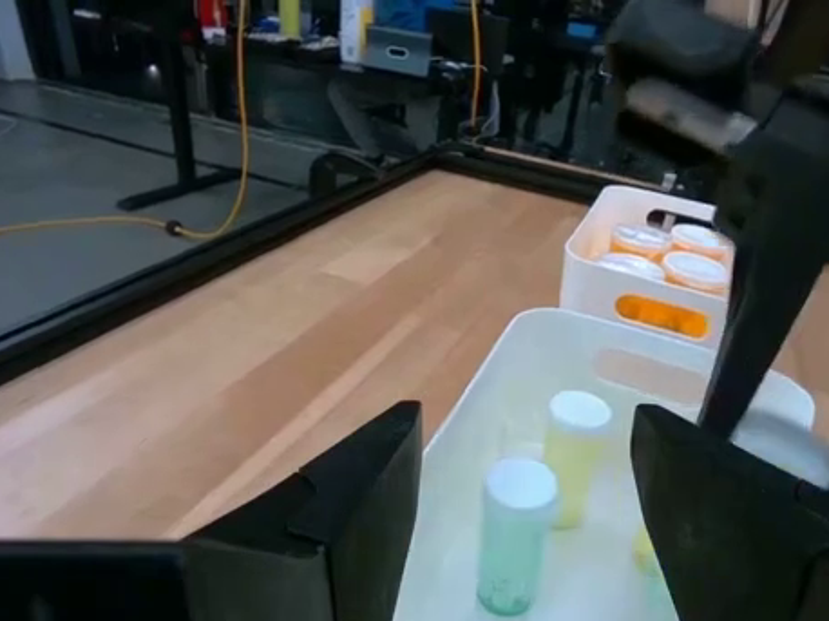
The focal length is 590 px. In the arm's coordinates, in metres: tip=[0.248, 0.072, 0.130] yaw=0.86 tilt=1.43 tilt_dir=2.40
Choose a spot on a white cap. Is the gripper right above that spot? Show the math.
White cap: pixel (578, 410)
Spot straight below the gripper: below the picture
Offset right in the picture ≈ 0.044 m
Offset up in the picture ≈ 0.120 m
Picture right, in the arm's axes = (cos(yaw), sin(yaw)) = (cos(0.86), sin(0.86)) = (0.652, 0.758)
Picture up, in the arm's axes = (-sin(yaw), cos(yaw)) = (-0.758, 0.652)
Move = offset right × picture right + offset up × picture up = 0.044 × (0.652, 0.758) + 0.120 × (-0.758, 0.652) = (-0.062, 0.112) m
New position = tip + move = (0.248, 0.072) + (-0.062, 0.112) = (0.186, 0.184) m
Distance to move = √((-0.062)² + 0.112²) = 0.128 m
Lined up (within 0.02 m)? 0.128 ≥ 0.02, so no
